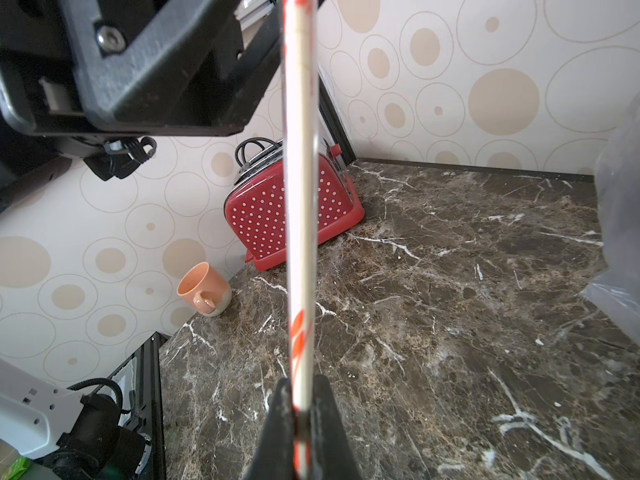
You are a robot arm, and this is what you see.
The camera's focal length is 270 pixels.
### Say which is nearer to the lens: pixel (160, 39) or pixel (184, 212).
pixel (160, 39)

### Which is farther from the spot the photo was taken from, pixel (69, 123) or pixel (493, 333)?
pixel (493, 333)

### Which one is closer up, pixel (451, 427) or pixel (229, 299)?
pixel (451, 427)

